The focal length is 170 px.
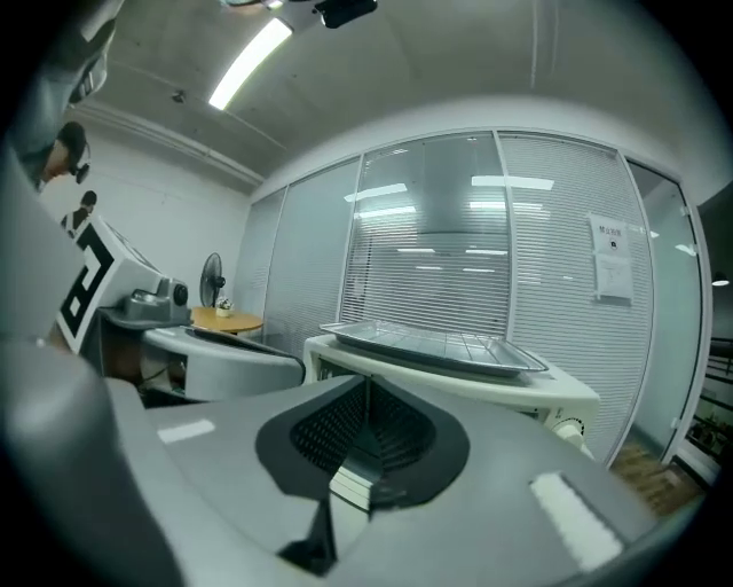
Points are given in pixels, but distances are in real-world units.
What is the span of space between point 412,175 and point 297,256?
1196 millimetres

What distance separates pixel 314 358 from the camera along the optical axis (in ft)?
0.89

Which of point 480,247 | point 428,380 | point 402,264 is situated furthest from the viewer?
point 402,264

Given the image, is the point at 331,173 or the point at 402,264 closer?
the point at 402,264

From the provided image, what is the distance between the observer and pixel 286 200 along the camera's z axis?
1765 millimetres

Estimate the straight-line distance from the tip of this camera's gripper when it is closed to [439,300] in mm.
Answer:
917

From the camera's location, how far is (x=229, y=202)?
2.11m

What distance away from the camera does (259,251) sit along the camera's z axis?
1945 millimetres

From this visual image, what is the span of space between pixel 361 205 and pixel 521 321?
128.2 centimetres

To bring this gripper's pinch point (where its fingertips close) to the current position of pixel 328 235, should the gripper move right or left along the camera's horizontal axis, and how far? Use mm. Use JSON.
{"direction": "left", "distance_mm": 334}

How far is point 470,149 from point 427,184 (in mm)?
404

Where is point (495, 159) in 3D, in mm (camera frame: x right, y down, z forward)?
(801, -836, 793)

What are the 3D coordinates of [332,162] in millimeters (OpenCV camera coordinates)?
(-355, -1255, 1435)

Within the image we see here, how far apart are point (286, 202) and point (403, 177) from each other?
1.38m

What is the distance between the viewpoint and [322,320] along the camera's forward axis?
1.32m

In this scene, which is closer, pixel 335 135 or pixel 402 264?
pixel 402 264

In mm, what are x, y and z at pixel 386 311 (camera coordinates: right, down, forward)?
(109, 126, 1082)

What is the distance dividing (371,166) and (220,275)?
2.44 metres

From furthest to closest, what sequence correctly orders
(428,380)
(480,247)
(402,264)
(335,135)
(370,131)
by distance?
(335,135) > (370,131) > (402,264) > (480,247) > (428,380)

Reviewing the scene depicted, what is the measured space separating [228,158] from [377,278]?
8.860ft

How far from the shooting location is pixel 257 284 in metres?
1.89

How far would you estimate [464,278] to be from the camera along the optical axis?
34.45 inches

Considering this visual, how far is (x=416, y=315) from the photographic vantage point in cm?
98.8

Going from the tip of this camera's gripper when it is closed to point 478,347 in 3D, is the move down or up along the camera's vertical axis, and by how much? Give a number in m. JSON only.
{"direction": "down", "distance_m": 0.063}

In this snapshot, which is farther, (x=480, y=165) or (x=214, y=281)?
(x=214, y=281)

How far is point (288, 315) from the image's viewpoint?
1.54m

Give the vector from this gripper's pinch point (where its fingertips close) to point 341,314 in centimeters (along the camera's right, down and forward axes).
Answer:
(-19.2, 11.7, 113.6)
